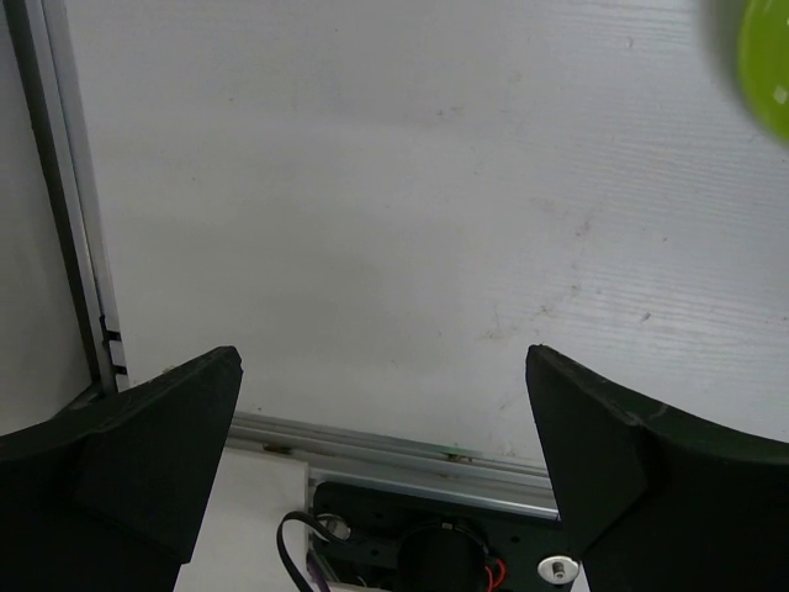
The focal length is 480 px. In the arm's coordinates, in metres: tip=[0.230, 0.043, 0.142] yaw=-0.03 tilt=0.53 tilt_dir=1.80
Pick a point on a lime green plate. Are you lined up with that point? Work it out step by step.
Lime green plate: pixel (766, 24)
Spot straight below the gripper: (422, 244)
Error right in the image ≈ 0.145 m
Error up in the image ≈ 0.103 m
Image right, in the arm's axes = (cos(yaw), sin(yaw)) = (cos(-0.03), sin(-0.03)) = (1.000, -0.030)
Image up, in the arm's axes = (-sin(yaw), cos(yaw)) = (0.030, 1.000)
Move = error right × image right + error up × image up = 0.145 × (1.000, -0.030) + 0.103 × (0.030, 1.000) = (0.148, 0.099) m
Target = tip + move = (0.230, 0.043) + (0.148, 0.099) = (0.378, 0.142) m
Length of the move = √(0.148² + 0.099²) = 0.178 m
Lined up (within 0.02 m)? 0.178 ≥ 0.02, so no
